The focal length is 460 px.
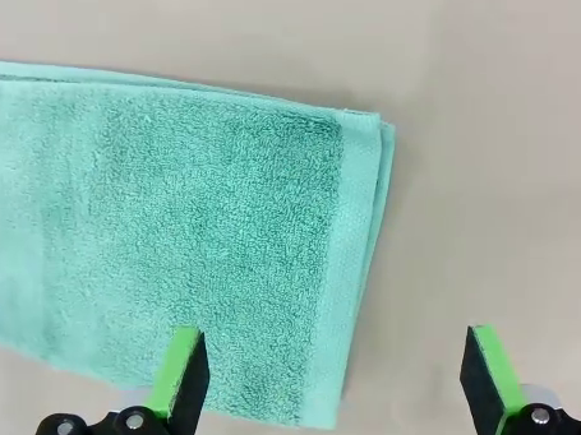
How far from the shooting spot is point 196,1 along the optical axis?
0.204 m

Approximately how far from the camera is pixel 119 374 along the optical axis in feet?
0.863

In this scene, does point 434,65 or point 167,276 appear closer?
point 434,65

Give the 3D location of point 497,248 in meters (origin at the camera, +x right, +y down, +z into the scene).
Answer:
(0.103, 0.016, 0.217)

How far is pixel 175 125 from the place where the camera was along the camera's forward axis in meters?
0.219

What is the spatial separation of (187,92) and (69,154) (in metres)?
0.077

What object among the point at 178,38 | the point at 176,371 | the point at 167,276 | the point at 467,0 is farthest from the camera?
the point at 167,276

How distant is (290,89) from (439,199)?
0.289 ft

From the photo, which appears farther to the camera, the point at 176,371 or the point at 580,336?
the point at 580,336

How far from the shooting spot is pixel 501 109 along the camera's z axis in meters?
0.200

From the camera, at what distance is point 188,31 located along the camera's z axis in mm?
208

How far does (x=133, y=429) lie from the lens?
89mm

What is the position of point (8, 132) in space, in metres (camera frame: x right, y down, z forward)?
(-0.164, -0.048, 0.232)

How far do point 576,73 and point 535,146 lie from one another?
0.044 metres

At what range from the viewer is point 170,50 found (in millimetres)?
211

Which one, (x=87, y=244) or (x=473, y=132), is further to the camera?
(x=87, y=244)

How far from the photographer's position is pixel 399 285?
22.8 centimetres

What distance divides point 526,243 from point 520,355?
67 mm

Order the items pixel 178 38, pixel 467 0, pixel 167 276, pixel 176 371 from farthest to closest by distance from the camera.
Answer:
pixel 167 276
pixel 178 38
pixel 467 0
pixel 176 371

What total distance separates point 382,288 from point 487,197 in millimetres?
69

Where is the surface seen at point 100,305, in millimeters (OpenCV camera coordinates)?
(-110, 51, 251)

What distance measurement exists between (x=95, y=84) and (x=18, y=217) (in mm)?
95

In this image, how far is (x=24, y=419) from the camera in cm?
29.1
